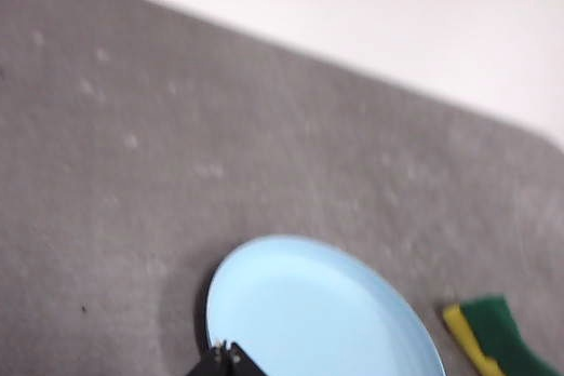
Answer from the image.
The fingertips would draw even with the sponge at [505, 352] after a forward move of 0.267 meters.
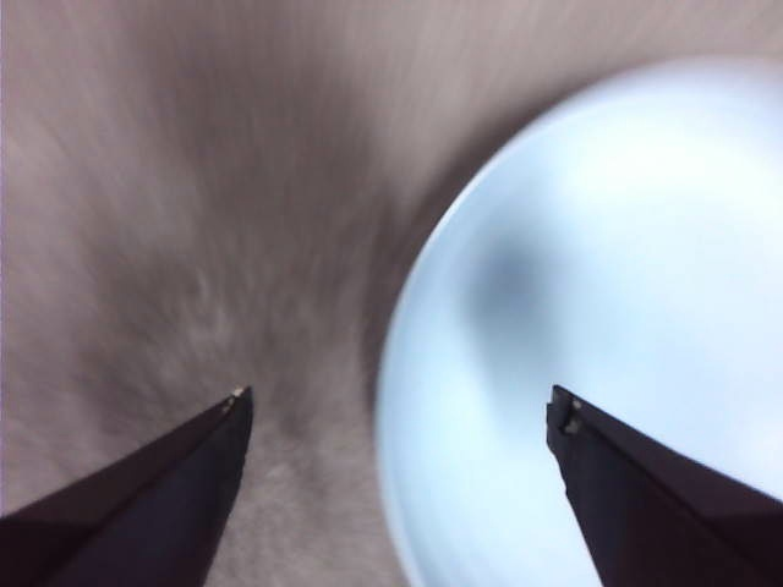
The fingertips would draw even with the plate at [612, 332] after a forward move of 0.056 meters.
